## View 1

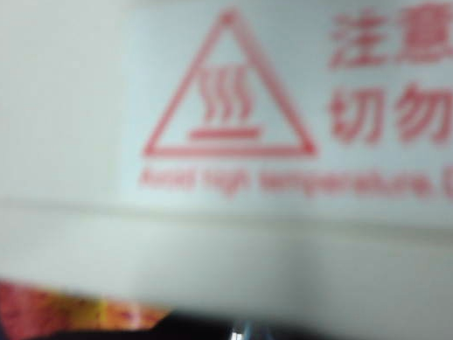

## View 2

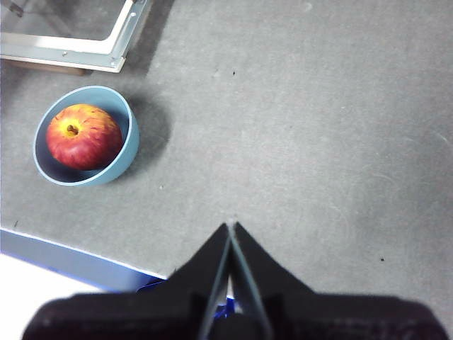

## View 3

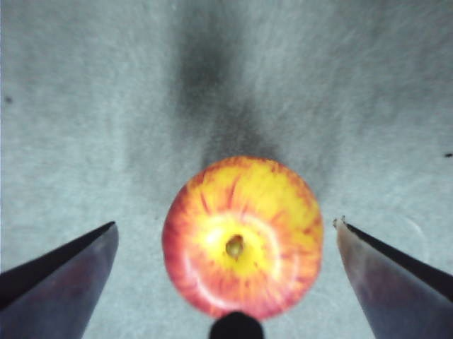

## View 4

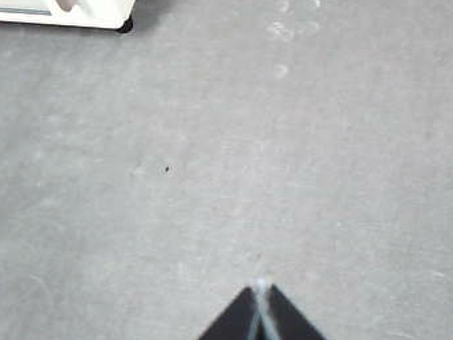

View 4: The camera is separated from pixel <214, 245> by 16.8 inches.
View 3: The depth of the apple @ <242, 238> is 4.9 inches.
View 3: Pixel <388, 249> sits 4.2 inches from the camera.
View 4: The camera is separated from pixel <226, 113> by 19.1 inches.
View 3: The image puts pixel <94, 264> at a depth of 4.2 inches.
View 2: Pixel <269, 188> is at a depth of 13.7 inches.
